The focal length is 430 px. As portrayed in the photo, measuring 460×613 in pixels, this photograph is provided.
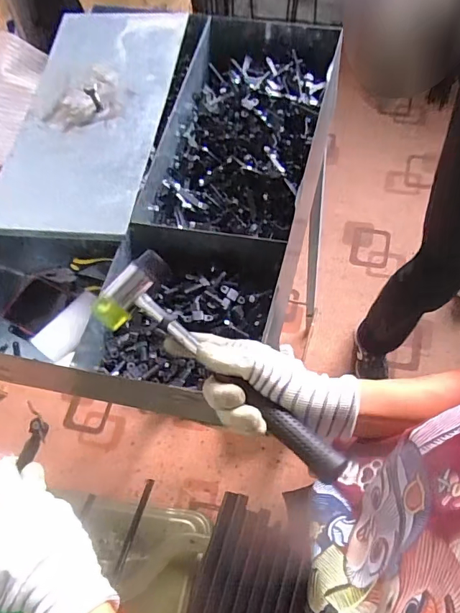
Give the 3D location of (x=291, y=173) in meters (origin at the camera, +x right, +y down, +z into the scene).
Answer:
(0.092, -0.164, 0.645)

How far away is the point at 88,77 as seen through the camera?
734 millimetres

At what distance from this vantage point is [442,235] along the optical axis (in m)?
0.853

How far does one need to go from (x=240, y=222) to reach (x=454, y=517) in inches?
19.48

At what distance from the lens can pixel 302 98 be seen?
71.6 centimetres

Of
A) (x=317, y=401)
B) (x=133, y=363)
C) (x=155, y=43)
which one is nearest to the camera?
(x=317, y=401)

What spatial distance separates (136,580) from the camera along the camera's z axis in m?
0.972

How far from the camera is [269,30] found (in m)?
0.830

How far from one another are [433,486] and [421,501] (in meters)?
0.013

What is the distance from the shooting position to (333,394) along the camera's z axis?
1.047 feet

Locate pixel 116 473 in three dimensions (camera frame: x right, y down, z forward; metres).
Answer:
(-0.354, 0.556, 1.337)

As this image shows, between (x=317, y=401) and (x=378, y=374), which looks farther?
(x=378, y=374)

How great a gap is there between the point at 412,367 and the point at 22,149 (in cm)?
123.2

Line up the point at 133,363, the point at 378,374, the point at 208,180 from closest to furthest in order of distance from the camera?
1. the point at 133,363
2. the point at 208,180
3. the point at 378,374

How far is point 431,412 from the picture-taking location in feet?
1.058

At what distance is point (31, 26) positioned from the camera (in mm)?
2543

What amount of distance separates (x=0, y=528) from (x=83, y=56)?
0.690m

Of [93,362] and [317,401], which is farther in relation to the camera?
[93,362]

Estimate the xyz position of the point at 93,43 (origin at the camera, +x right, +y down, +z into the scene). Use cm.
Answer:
(-19.3, -36.7, 78.6)

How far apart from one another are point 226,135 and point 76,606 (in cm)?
61.5

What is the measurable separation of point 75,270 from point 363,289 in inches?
43.73

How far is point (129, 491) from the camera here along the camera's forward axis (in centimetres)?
127.5

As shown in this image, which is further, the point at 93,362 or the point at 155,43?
the point at 155,43
